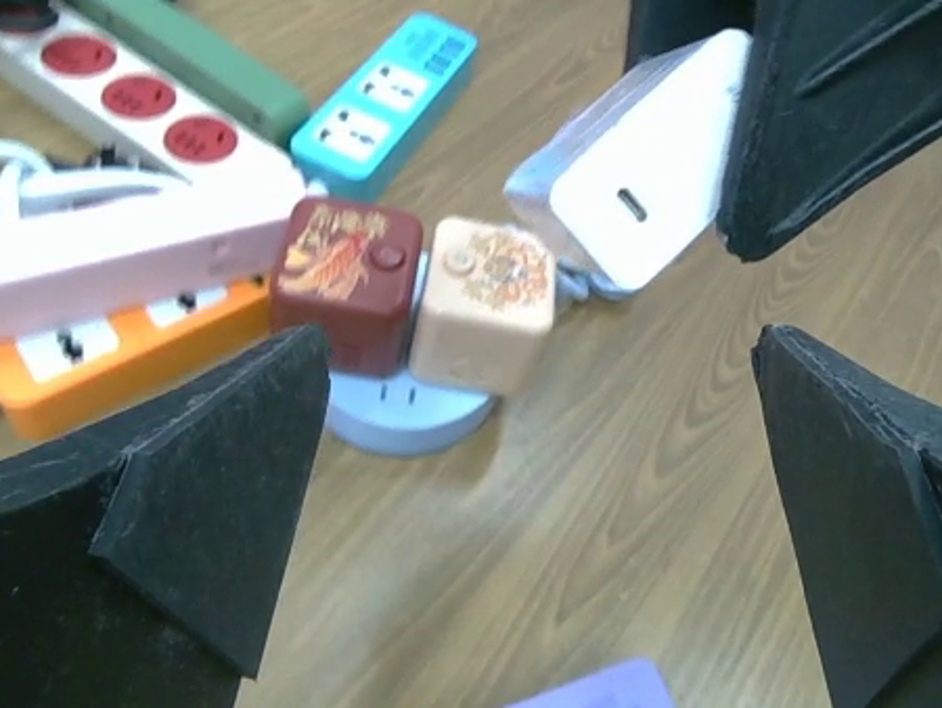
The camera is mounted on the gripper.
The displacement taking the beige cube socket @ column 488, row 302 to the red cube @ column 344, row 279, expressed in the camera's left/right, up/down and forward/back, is 6 centimeters to the left, 1 centimeter up and 1 centimeter back.
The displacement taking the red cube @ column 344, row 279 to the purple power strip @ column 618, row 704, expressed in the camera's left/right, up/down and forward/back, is 11 centimeters to the right, 16 centimeters down and 2 centimeters back.
